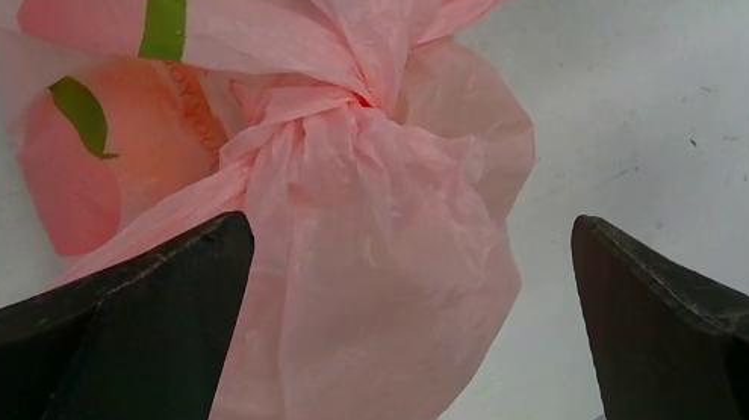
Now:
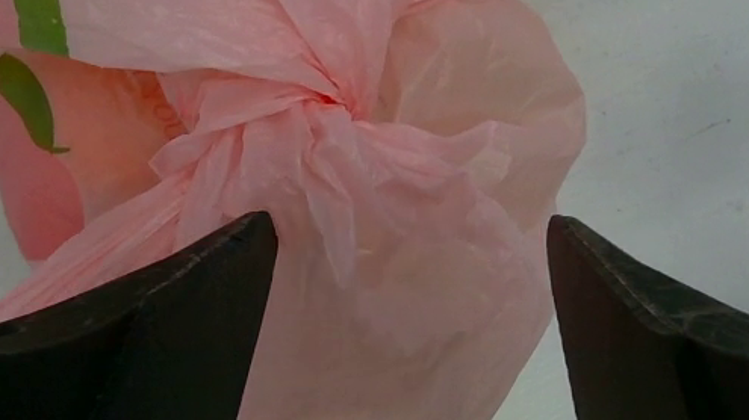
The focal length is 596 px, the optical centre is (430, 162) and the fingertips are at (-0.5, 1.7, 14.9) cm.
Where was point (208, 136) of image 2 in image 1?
[273, 127]
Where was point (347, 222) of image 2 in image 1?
[385, 189]
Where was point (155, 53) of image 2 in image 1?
[253, 58]
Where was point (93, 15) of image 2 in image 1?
[211, 29]
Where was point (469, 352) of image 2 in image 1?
[460, 309]
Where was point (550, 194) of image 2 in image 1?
[509, 200]
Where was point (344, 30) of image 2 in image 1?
[381, 53]
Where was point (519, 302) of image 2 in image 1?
[494, 274]
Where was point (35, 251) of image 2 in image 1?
[69, 248]
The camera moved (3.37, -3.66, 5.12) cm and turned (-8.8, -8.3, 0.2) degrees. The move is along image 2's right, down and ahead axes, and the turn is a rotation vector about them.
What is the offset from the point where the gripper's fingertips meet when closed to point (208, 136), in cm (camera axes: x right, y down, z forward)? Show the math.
Same point in image 1: (273, 127)
Lens distortion: small
Corrected for the turn = (273, 127) rotated by (8.8, 8.3, -0.2) degrees = (360, 36)
Disparity in x = 360 − 208 = 152 px
Pixels from centre = 360 − 430 = -70 px
Depth = (focal length × move right − pixels from centre × move ahead) / disparity = (596 × 3.37 − (-70) × 5.12) / 152 = (2008.52 − (-358.4)) / 152 = 2366.92 / 152 = 15.6 cm
Right of the camera = (x − centre x) × depth / focal length = (208 − 430) × 15.6 / 596 = -5.8 cm
Down from the camera = (y − centre y) × depth / focal length = (136 − 162) × 15.6 / 596 = -0.7 cm
Offset = (right, down, depth) − fingertips = (-5.8, -0.7, 15.6) − (-0.5, 1.7, 14.9) = (-5.3, -2.4, 0.7) cm
Is that point where the fingertips would close? no
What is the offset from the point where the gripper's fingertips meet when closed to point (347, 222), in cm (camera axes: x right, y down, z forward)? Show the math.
Same point in image 1: (385, 189)
Lens distortion: small
Corrected for the turn = (385, 189) rotated by (8.8, 8.3, -0.2) degrees = (472, 97)
Disparity in x = 472 − 347 = 125 px
Pixels from centre = 472 − 430 = 42 px
Depth = (focal length × move right − pixels from centre × move ahead) / disparity = (596 × 3.37 − 42 × 5.12) / 125 = (2008.52 − 215.04) / 125 = 1793.48 / 125 = 14.3 cm
Right of the camera = (x − centre x) × depth / focal length = (347 − 430) × 14.3 / 596 = -2.0 cm
Down from the camera = (y − centre y) × depth / focal length = (222 − 162) × 14.3 / 596 = 1.4 cm
Offset = (right, down, depth) − fingertips = (-2.0, 1.4, 14.3) − (-0.5, 1.7, 14.9) = (-1.5, -0.3, -0.6) cm
Is that point where the fingertips would close? yes
